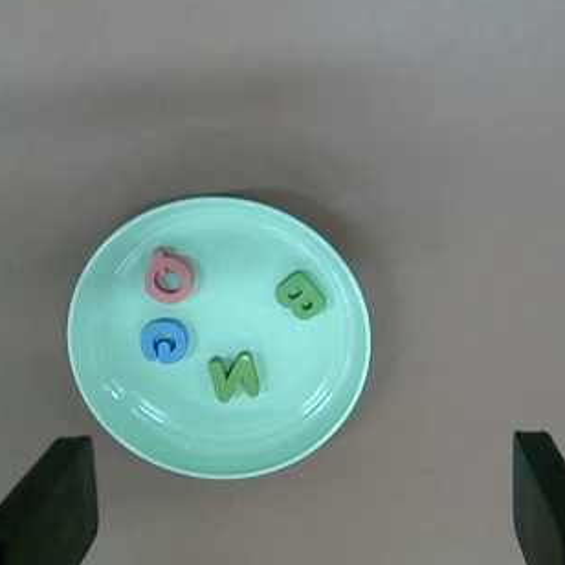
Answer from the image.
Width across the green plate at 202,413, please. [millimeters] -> around 196 mm
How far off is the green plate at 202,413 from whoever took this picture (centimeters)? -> around 49.8 cm
